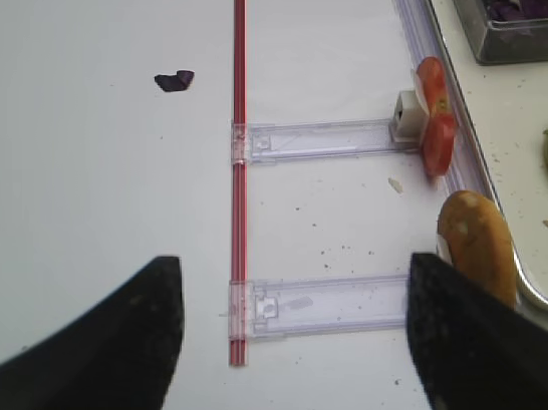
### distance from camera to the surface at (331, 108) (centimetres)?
The surface at (331, 108) sits about 42.2 centimetres away.

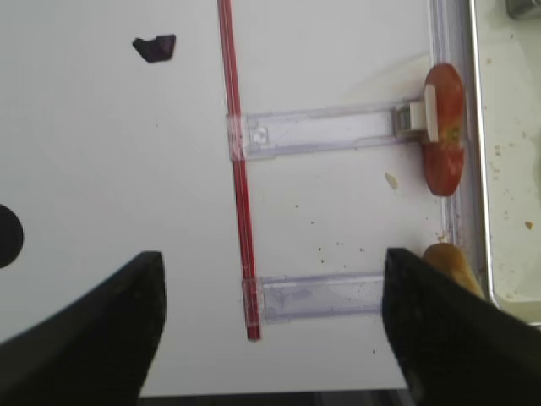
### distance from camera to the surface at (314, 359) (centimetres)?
The surface at (314, 359) sits about 34.9 centimetres away.

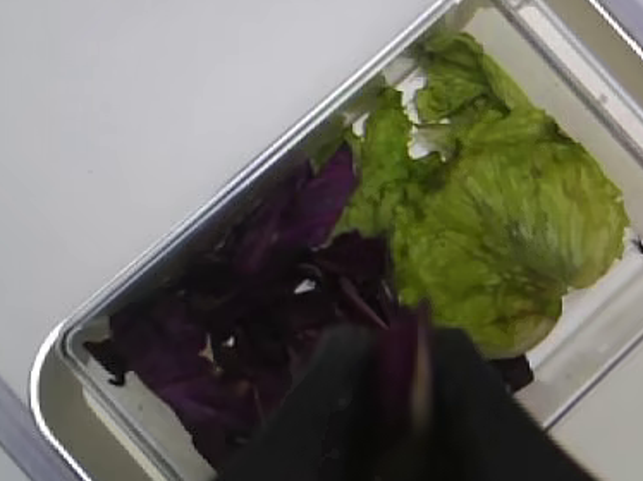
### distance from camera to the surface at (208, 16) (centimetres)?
The surface at (208, 16) sits about 32.9 centimetres away.

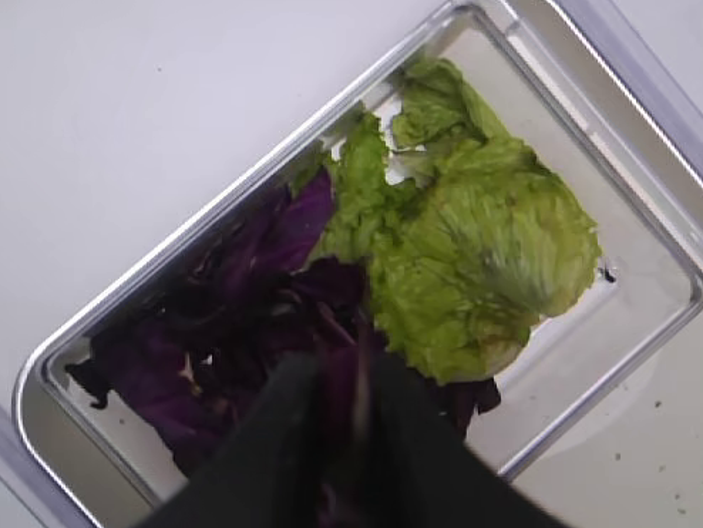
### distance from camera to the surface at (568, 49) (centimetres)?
The surface at (568, 49) sits about 26.4 centimetres away.

